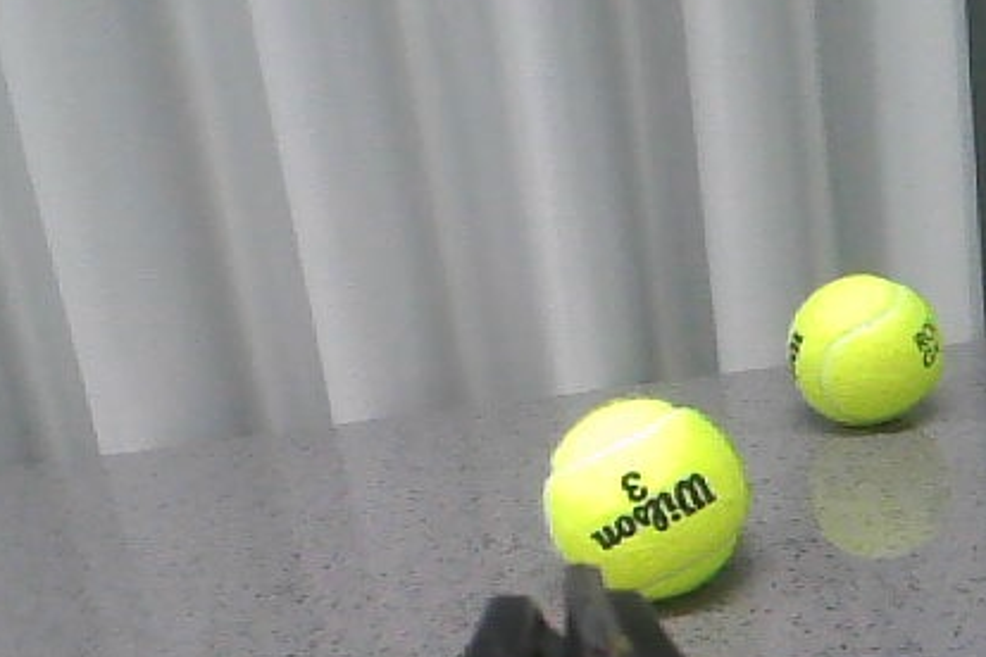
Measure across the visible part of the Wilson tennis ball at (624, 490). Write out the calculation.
True span ≈ 6.5 cm
Endpoints: (550, 470), (743, 523)
Span in pixels = √((743 − 550)² + (523 − 470)²) = 200 px
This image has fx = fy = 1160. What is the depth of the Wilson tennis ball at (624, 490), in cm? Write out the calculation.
Depth = focal length × true span / span in pixels = 1160 × 6.5 / 200 = 37.7 cm
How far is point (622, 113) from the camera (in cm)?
64.7
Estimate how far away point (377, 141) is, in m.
0.650
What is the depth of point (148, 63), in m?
0.643
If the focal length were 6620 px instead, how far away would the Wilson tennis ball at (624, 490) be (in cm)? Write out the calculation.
Depth = focal length × true span / span in pixels = 6620 × 6.5 / 200 = 215.2 cm
